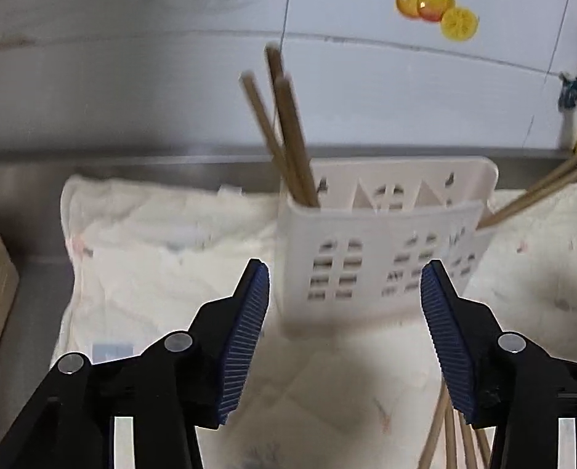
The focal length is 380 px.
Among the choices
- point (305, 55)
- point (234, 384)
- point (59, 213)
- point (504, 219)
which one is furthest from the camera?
point (59, 213)

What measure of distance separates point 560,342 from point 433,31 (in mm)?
353

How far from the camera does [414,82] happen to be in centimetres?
34.5

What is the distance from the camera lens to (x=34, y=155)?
31.2 centimetres

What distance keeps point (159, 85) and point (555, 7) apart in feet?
1.447

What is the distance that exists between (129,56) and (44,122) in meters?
0.114

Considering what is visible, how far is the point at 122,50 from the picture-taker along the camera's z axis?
0.280 metres

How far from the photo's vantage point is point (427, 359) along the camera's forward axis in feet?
1.033

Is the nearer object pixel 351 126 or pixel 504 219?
pixel 504 219

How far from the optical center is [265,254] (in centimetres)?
37.8

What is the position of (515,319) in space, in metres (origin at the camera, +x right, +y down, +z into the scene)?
(0.236, 0.100, 0.346)

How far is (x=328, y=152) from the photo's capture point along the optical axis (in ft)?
1.208

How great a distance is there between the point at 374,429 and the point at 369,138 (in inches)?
11.08

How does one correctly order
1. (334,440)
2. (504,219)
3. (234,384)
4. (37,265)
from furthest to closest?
(37,265)
(504,219)
(334,440)
(234,384)

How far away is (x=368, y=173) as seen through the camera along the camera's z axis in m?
0.299

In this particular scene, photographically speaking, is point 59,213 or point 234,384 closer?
point 234,384

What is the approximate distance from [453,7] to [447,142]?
0.157m

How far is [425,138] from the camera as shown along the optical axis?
0.389m

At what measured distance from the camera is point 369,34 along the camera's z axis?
305 millimetres

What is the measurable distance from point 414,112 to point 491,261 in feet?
0.678

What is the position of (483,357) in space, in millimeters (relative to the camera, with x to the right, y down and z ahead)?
(42, 29, 73)

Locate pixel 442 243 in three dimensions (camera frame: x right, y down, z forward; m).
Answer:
(0.119, 0.009, 0.280)

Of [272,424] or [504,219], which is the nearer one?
[272,424]
